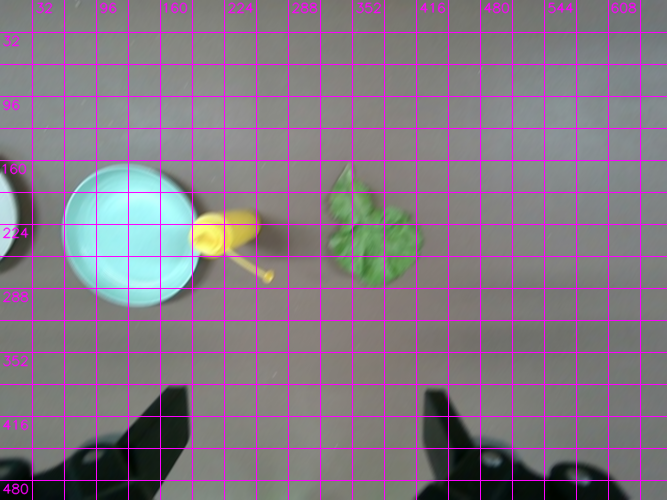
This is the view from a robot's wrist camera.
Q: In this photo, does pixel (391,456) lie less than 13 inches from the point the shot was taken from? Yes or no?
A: No.
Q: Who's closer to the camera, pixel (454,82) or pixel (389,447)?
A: Pixel (454,82).
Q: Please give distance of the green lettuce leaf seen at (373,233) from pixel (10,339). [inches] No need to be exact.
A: Approximately 23 inches.
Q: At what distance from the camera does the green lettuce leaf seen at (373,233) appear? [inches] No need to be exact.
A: Approximately 22 inches.
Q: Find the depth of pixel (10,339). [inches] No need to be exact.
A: Approximately 25 inches.
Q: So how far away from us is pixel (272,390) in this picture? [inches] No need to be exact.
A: Approximately 24 inches.
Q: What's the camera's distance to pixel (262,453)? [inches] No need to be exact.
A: Approximately 25 inches.
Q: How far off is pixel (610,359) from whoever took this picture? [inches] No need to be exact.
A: Approximately 23 inches.
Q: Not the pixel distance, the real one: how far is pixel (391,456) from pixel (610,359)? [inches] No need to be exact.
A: Approximately 14 inches.
